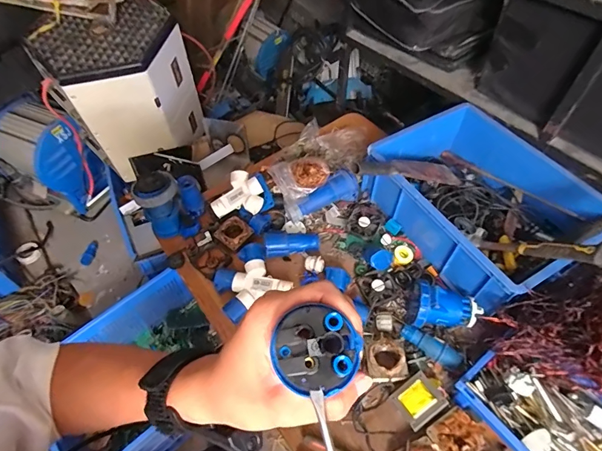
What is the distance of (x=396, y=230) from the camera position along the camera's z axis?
1021mm

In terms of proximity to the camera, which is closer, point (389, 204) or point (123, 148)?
point (389, 204)

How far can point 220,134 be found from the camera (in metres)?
1.652

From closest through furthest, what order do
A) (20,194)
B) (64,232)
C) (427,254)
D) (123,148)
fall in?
(427,254) < (123,148) < (20,194) < (64,232)

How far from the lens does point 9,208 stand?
75.06 inches

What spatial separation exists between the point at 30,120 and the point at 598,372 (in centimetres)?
206.6

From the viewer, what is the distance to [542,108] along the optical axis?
3.373 ft

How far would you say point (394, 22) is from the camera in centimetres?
112.4

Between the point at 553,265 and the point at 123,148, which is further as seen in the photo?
the point at 123,148

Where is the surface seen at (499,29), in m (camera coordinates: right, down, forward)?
(0.541, -0.538, 1.048)

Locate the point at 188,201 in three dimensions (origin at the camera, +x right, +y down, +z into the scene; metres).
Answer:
(-0.304, -0.066, 1.006)

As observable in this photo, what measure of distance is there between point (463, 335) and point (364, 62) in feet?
4.997

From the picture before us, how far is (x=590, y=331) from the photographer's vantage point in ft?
2.330

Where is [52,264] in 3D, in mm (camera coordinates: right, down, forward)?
(-1208, 191, 1783)

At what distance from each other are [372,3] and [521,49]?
1.433 ft

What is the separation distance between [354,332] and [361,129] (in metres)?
1.097

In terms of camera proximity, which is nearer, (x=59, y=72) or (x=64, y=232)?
(x=59, y=72)

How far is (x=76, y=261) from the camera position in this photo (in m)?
1.798

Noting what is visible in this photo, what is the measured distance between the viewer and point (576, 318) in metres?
0.715

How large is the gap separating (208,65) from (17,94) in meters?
0.813

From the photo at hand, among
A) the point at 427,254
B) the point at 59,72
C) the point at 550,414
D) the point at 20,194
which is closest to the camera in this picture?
the point at 550,414

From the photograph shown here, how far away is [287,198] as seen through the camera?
101.1 cm

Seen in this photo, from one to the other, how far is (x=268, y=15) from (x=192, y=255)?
1996 mm
